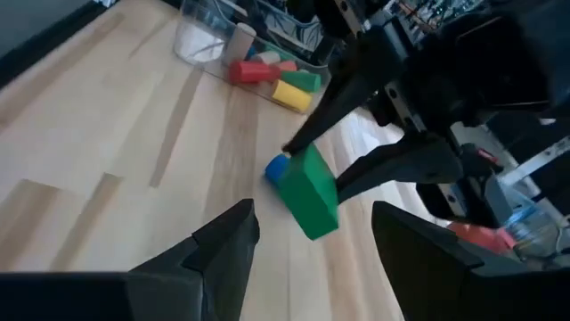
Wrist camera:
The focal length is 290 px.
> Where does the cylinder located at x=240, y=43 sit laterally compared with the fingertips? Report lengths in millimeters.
80 mm to the left.
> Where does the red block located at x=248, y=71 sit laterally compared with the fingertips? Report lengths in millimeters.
71 mm to the left.
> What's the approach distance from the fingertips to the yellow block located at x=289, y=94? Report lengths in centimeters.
36.7 cm.
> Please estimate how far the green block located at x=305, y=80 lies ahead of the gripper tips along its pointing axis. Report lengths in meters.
0.381 m.
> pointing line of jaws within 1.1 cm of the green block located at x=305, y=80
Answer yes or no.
No.
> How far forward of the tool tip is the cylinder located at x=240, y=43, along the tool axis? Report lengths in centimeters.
35.8 cm.
